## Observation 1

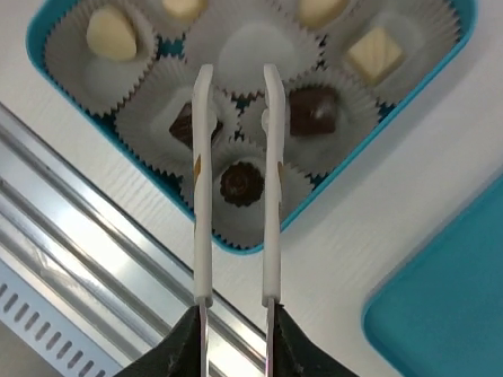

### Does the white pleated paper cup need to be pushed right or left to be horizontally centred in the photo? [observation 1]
right

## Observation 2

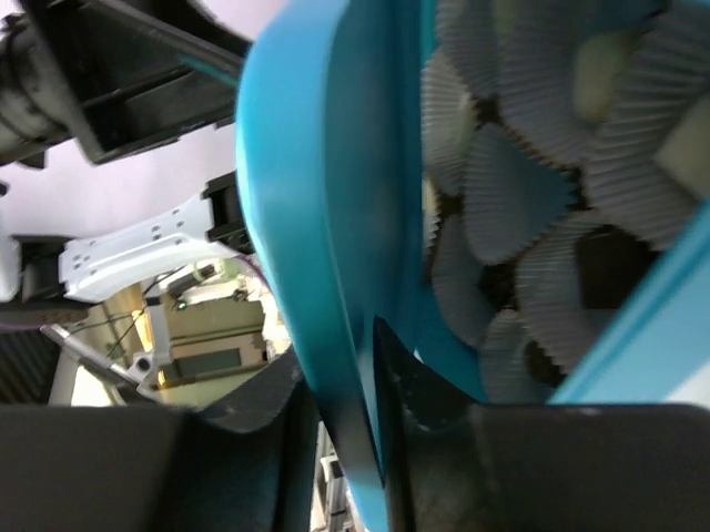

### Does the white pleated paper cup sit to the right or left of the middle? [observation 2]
right

